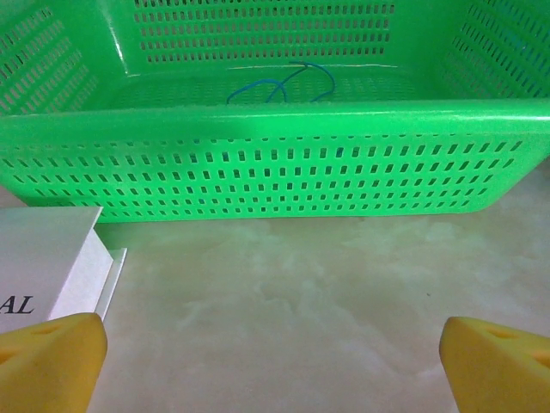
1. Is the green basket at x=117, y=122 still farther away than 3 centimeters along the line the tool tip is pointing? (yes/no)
Yes
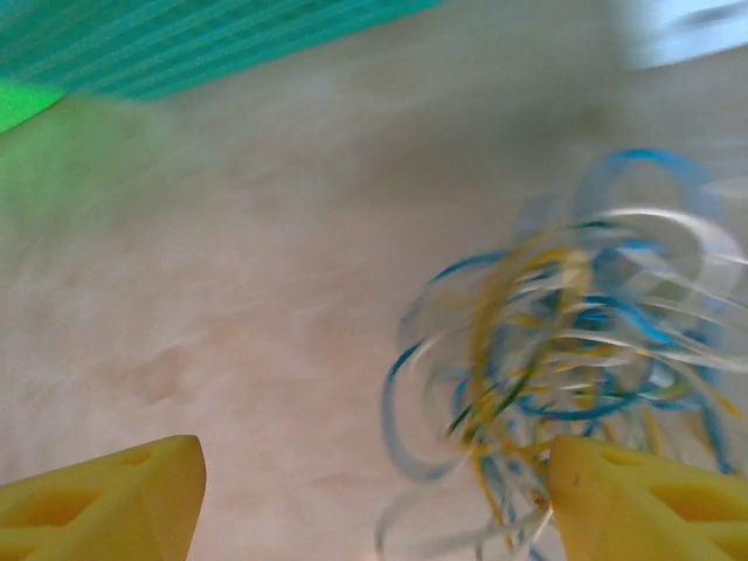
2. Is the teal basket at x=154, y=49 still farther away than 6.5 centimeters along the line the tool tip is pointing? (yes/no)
Yes
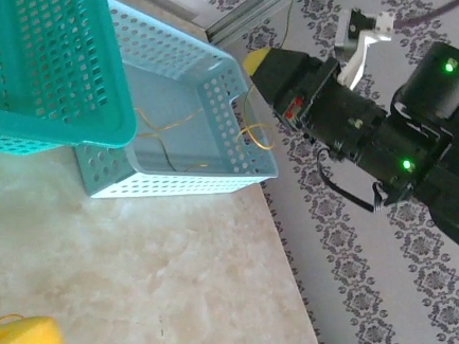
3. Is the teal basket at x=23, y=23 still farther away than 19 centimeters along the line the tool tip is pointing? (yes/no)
Yes
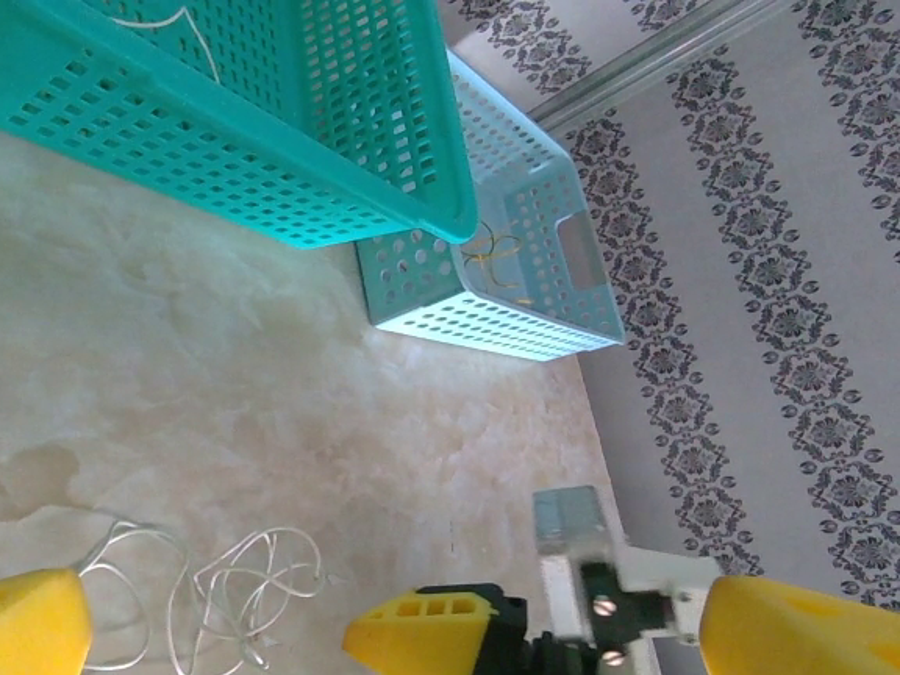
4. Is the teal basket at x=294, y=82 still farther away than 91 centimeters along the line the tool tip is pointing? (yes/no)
No
